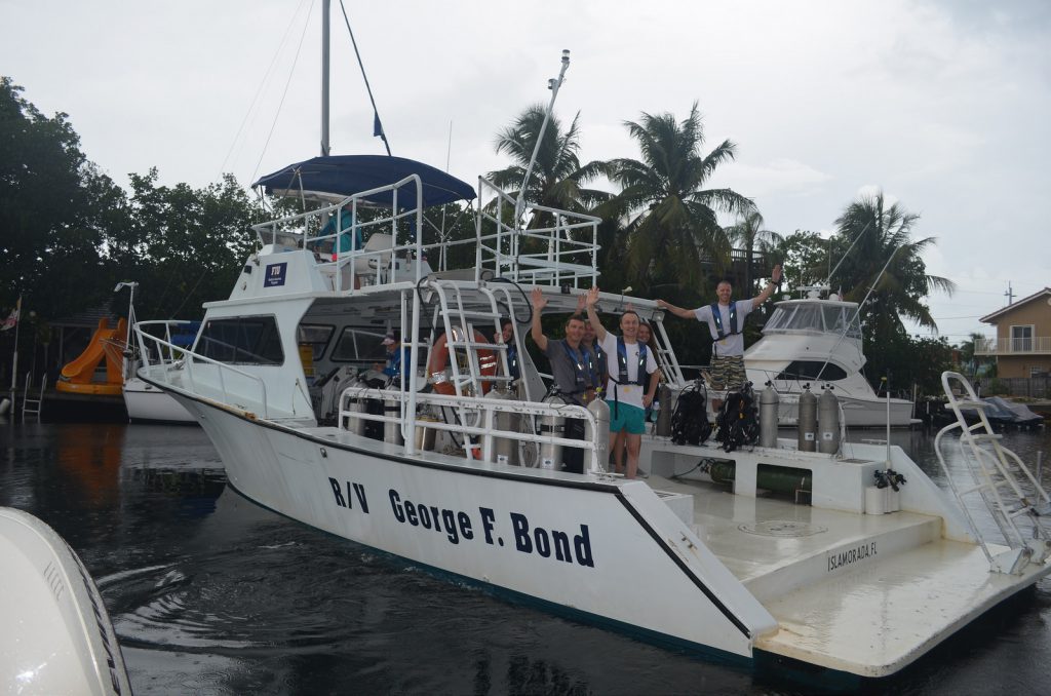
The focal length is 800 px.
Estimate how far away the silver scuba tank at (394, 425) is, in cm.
688.7
